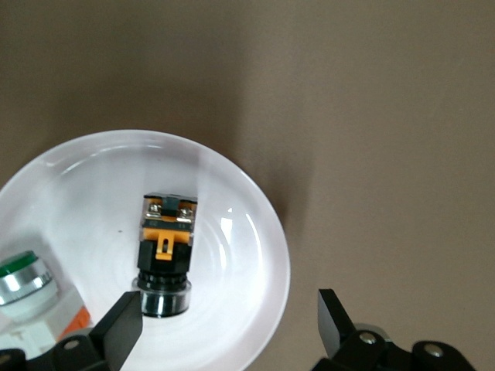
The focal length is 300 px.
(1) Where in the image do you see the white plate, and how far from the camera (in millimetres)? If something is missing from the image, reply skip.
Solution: [247, 231], 198 mm
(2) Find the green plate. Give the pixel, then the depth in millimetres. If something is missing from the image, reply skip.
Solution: skip
